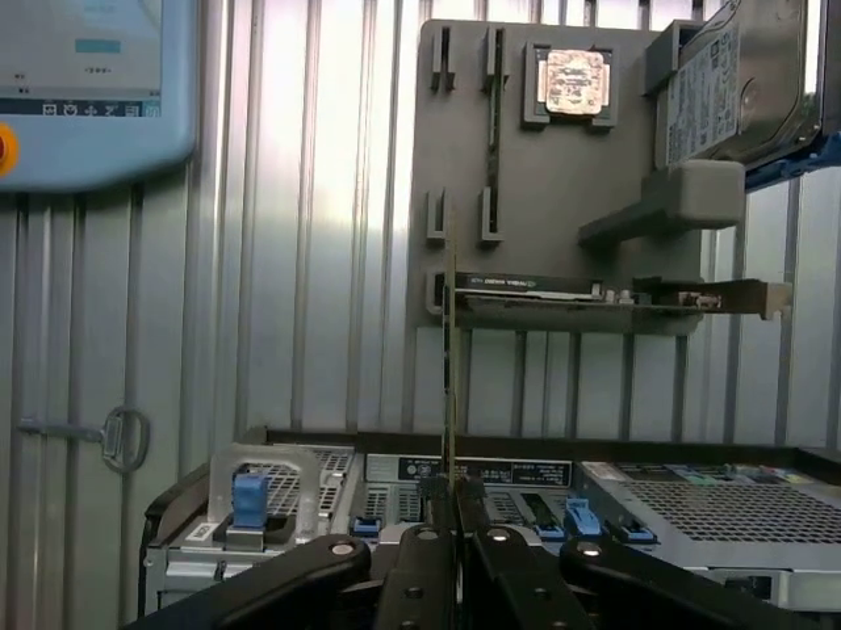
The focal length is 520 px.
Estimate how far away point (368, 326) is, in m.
0.368
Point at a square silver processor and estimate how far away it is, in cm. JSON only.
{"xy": [576, 82], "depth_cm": 35.1}
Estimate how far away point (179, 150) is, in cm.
32.9
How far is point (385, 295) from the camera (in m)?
0.368
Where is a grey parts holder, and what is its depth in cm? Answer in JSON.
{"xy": [521, 180], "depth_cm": 36.3}
